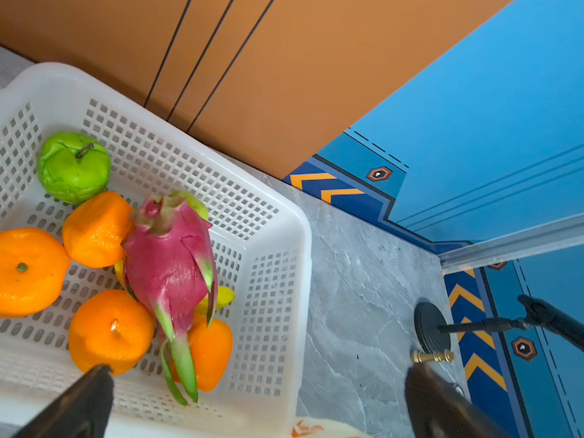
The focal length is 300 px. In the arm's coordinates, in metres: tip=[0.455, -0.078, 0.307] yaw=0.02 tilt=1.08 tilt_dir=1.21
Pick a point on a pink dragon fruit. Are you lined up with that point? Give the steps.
Pink dragon fruit: pixel (172, 262)
Where the gripper would land if lowered straight down: (99, 382)
Gap right in the picture: about 0.019 m
Gap up in the picture: about 0.089 m
Picture right, in the arm's axes = (cos(yaw), sin(yaw)) = (cos(0.02), sin(0.02)) = (1.000, 0.020)
Picture up, in the arm's axes = (-sin(yaw), cos(yaw)) = (-0.020, 1.000)
Move = gap right * picture right + gap up * picture up = 0.019 * (1.000, 0.020) + 0.089 * (-0.020, 1.000) = (0.017, 0.089) m
New position = tip + move = (0.455, -0.078) + (0.017, 0.089) = (0.472, 0.011) m
Length of the move = sqrt(0.017^2 + 0.089^2) = 0.091 m
Lined up (within 0.02 m)? 0.091 >= 0.02, so no
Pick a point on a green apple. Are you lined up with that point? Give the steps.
Green apple: pixel (74, 172)
Where the gripper would land if lowered straight down: (99, 382)
Gap right in the picture: about -0.076 m
Gap up in the picture: about 0.172 m
Picture right, in the arm's axes = (cos(yaw), sin(yaw)) = (cos(0.02), sin(0.02)) = (1.000, 0.020)
Picture up, in the arm's axes = (-sin(yaw), cos(yaw)) = (-0.020, 1.000)
Move = gap right * picture right + gap up * picture up = -0.076 * (1.000, 0.020) + 0.172 * (-0.020, 1.000) = (-0.079, 0.170) m
New position = tip + move = (0.455, -0.078) + (-0.079, 0.170) = (0.376, 0.092) m
Length of the move = sqrt((-0.079)^2 + 0.170^2) = 0.187 m
Lined up (within 0.02 m)? 0.187 >= 0.02, so no
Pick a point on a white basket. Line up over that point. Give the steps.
White basket: pixel (301, 234)
Where the gripper would land if lowered straight down: (99, 382)
Gap right in the picture: about 0.191 m
Gap up in the picture: about 0.163 m
Picture right, in the arm's axes = (cos(yaw), sin(yaw)) = (cos(0.02), sin(0.02)) = (1.000, 0.020)
Picture up, in the arm's axes = (-sin(yaw), cos(yaw)) = (-0.020, 1.000)
Move = gap right * picture right + gap up * picture up = 0.191 * (1.000, 0.020) + 0.163 * (-0.020, 1.000) = (0.188, 0.167) m
New position = tip + move = (0.455, -0.078) + (0.188, 0.167) = (0.643, 0.089) m
Length of the move = sqrt(0.188^2 + 0.167^2) = 0.251 m
Lined up already (within 0.02 m)? 0.251 >= 0.02, so no
